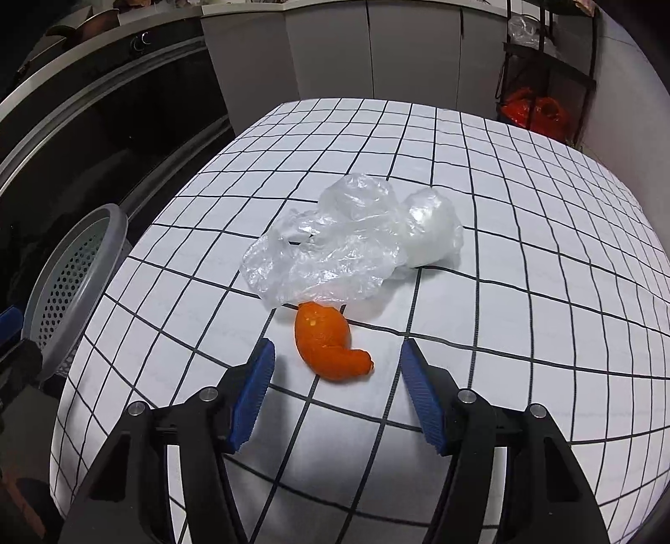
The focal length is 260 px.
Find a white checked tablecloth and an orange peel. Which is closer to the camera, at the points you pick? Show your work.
White checked tablecloth: pixel (524, 209), depth ≈ 17.8 cm
Orange peel: pixel (327, 347), depth ≈ 11.5 cm
Compare the depths: 11.5 < 17.8
Closer to the camera: orange peel
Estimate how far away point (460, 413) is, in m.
0.067
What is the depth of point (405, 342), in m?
0.114
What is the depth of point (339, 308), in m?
0.132
